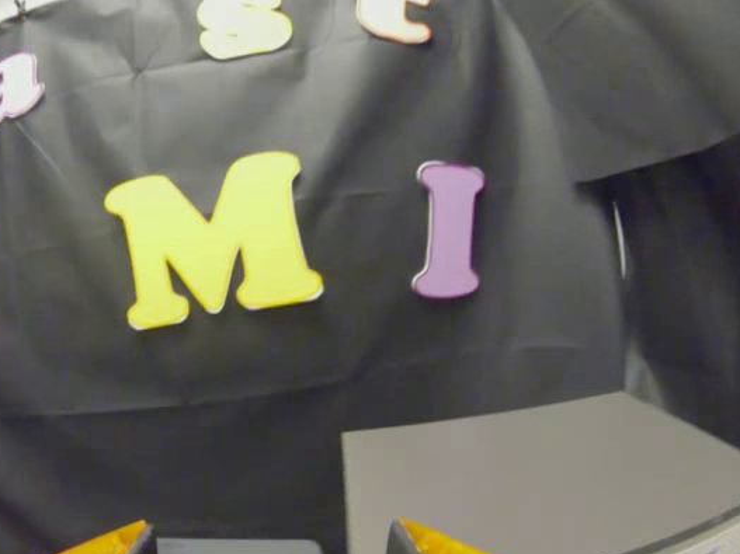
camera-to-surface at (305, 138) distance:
31 in
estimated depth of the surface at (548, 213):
33 in
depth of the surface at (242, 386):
30 in
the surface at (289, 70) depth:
31 in
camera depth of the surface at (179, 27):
29 in
